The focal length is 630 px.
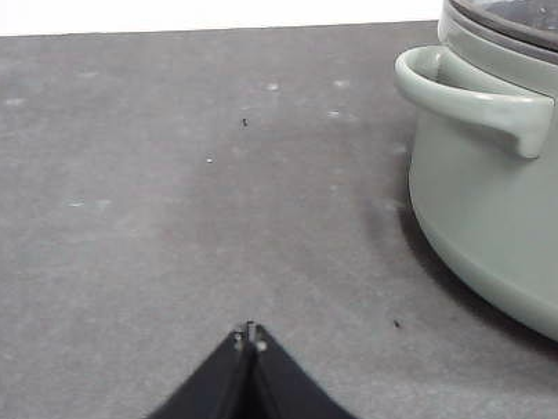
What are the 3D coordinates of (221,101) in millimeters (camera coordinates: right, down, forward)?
(-52, -97, 562)

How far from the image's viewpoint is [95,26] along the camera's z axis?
0.745 metres

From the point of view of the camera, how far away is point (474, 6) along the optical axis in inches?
10.87

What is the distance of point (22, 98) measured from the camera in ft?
1.886

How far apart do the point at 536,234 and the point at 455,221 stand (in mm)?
47

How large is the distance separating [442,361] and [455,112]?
0.372ft

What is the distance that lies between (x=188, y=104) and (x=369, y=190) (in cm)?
21.1

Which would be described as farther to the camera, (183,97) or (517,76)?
(183,97)

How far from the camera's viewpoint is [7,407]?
0.266m

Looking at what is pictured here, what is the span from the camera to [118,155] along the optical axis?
1.545 ft

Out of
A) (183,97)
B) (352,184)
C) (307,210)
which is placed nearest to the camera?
(307,210)

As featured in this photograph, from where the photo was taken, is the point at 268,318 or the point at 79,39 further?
the point at 79,39

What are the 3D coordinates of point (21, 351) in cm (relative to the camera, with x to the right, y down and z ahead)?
(-12.3, 6.8, 29.3)

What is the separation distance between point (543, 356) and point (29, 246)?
0.282 metres

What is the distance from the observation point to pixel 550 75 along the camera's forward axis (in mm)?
237

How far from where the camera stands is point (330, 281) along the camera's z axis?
339mm

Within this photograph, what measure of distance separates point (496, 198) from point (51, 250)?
9.67 inches

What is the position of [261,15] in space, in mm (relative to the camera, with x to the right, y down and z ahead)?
(-21, -236, 771)

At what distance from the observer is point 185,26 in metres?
0.762

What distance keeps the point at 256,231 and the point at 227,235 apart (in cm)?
1.8

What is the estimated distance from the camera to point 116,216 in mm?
396

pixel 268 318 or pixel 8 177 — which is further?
pixel 8 177

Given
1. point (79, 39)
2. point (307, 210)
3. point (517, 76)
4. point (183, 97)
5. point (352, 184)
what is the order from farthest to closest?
point (79, 39) → point (183, 97) → point (352, 184) → point (307, 210) → point (517, 76)
